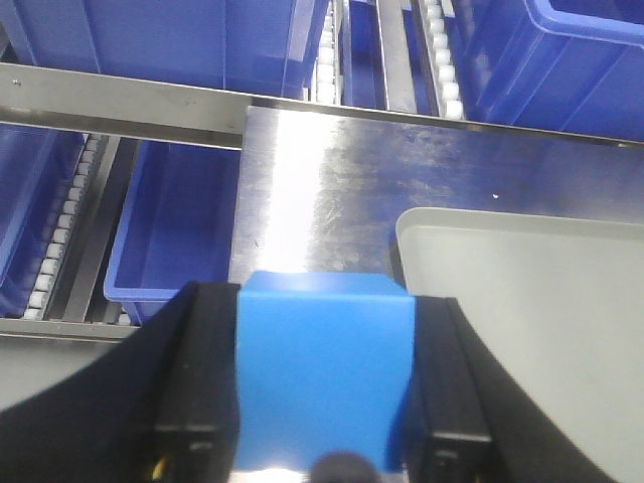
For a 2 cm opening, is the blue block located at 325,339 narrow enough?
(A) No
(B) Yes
A
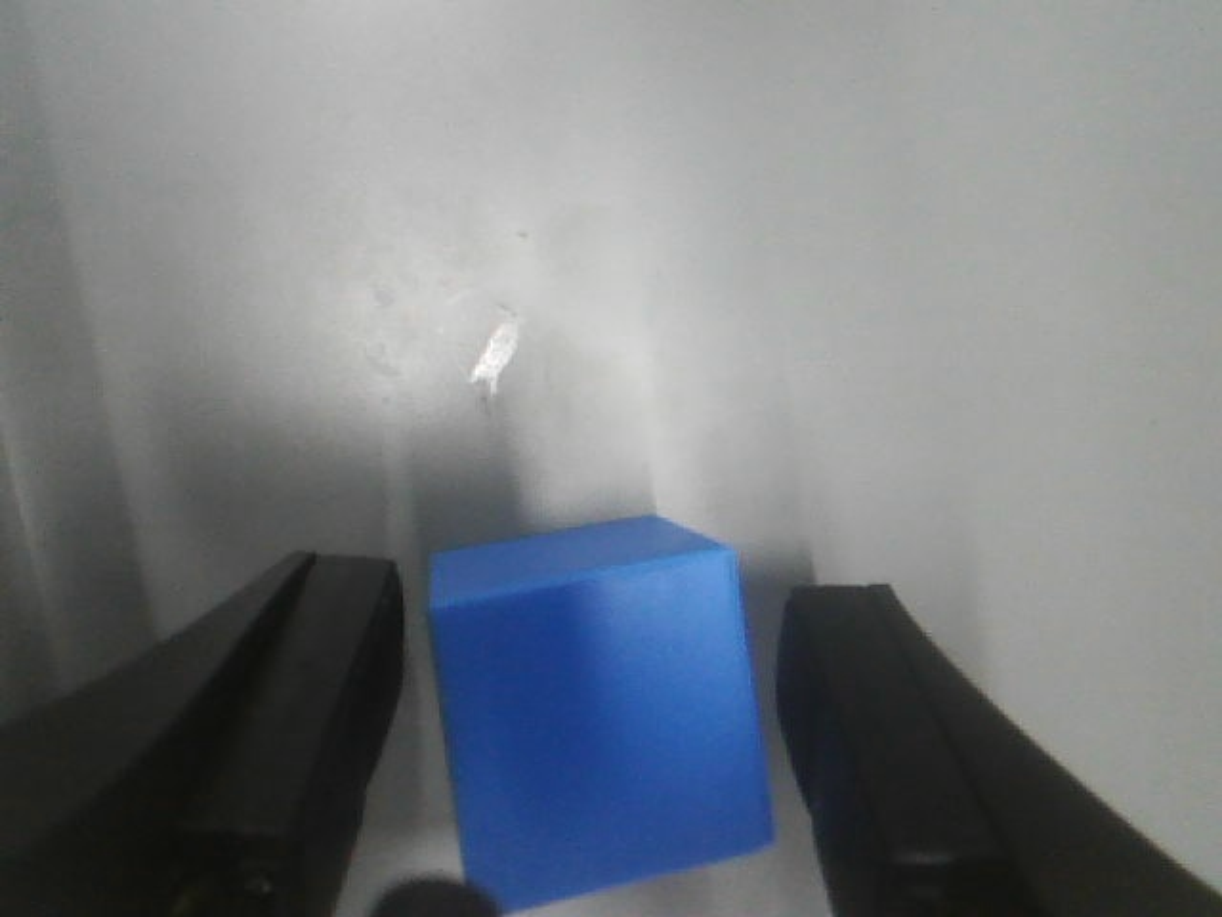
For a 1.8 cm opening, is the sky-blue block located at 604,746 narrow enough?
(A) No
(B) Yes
A
